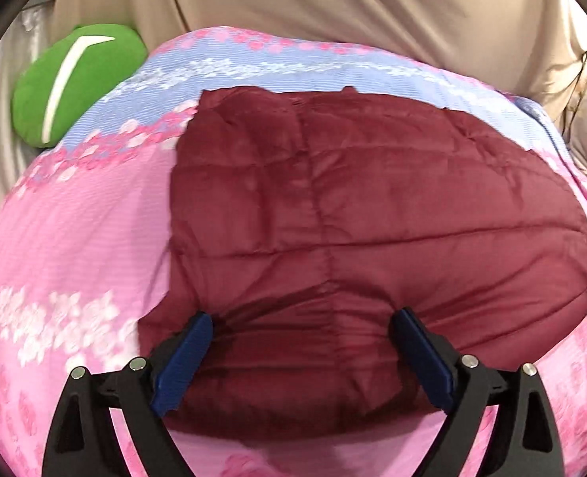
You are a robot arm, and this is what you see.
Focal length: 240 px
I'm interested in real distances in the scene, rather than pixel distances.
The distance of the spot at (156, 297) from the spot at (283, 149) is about 5.3 inches.
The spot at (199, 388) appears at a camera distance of 4.1 inches.
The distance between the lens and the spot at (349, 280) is 4.9 inches.
